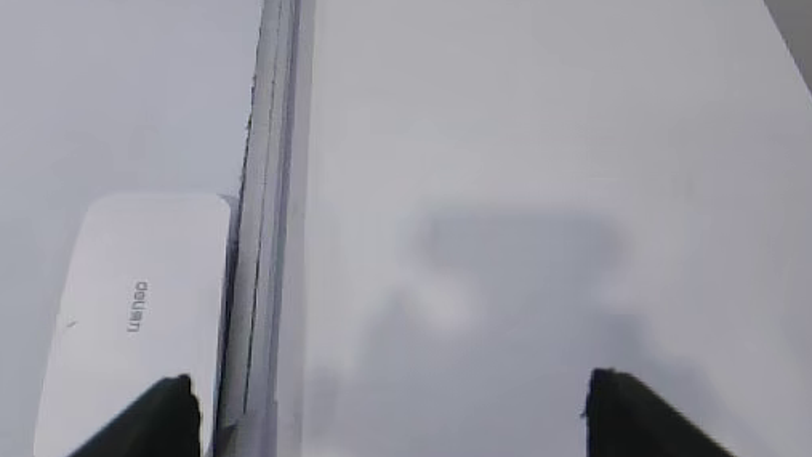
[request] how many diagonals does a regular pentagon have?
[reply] five diagonals
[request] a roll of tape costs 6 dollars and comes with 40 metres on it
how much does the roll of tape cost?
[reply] the roll of tape costs 6 dollars.
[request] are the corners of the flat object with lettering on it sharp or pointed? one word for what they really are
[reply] rounded
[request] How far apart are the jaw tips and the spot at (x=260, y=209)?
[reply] Approximately 27cm
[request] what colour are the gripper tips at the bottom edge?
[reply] black or very dark
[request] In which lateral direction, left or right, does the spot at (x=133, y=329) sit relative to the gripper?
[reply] Left
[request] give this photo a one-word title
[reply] tabletop
